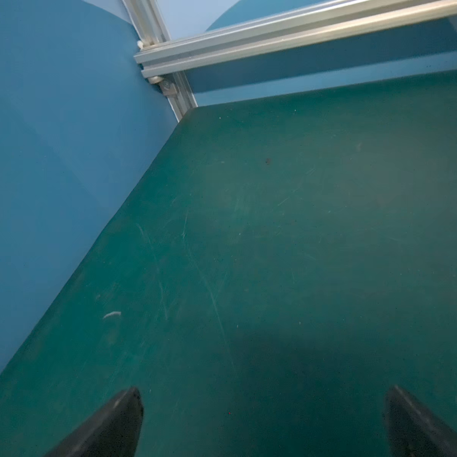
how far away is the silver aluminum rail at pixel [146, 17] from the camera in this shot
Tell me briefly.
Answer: From the lens, the silver aluminum rail at pixel [146, 17] is about 37cm away.
